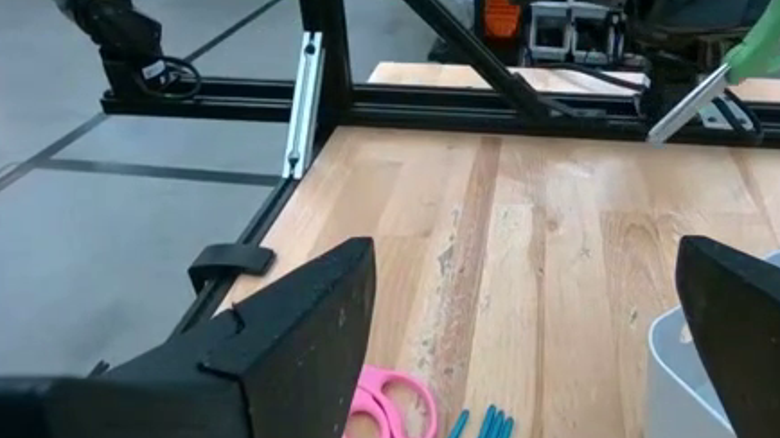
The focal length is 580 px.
Operator: If this photo were flipped upside down, would the scissors at pixel (775, 42) appear below the blue brush at pixel (459, 426)?
Robot: Yes
Operator: Would cropping away the left half of this picture keep the scissors at pixel (775, 42) in view?
Robot: Yes
Operator: If the next step is backing off from the scissors at pixel (775, 42), which way, right or left in the camera image, should the gripper head?
Robot: Left
Operator: In pixel coordinates with the origin at the top-left and y increasing downward, which has the smaller y value: the blue brush at pixel (459, 426) or the scissors at pixel (775, 42)?
Robot: The scissors
